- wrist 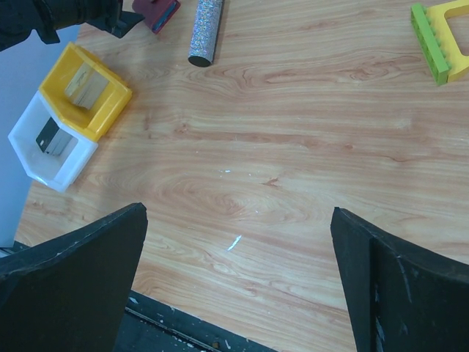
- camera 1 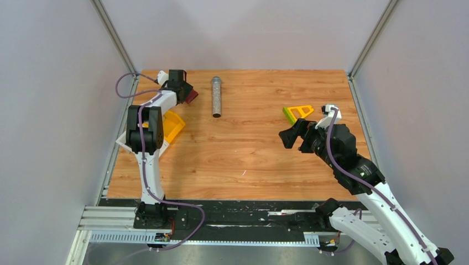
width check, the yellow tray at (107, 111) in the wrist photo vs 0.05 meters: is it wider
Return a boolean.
true
